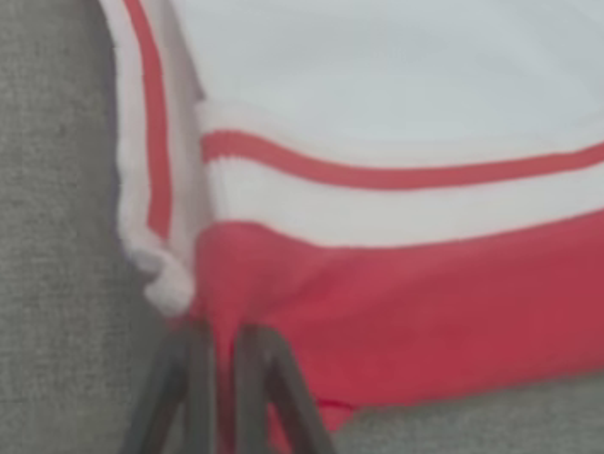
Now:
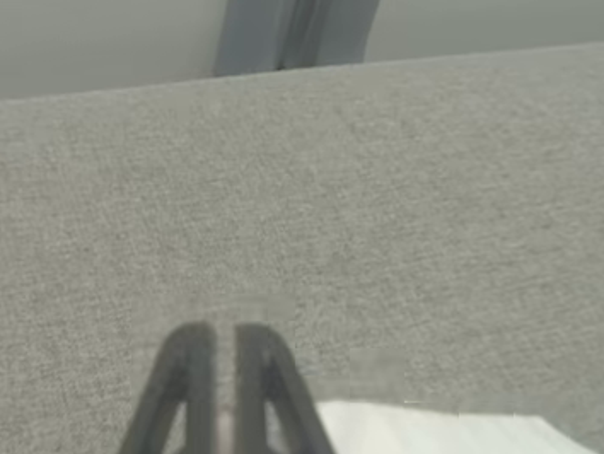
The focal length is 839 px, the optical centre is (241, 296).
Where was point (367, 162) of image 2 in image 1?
out of view
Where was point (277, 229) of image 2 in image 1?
out of view
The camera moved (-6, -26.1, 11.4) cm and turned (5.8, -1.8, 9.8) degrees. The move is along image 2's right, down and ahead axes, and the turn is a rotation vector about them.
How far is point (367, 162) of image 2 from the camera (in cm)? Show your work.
In image 1: out of view, so can't triangulate
Depth ≈ 23.1 cm
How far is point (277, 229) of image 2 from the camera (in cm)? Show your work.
In image 1: out of view, so can't triangulate
Depth ≈ 20.9 cm
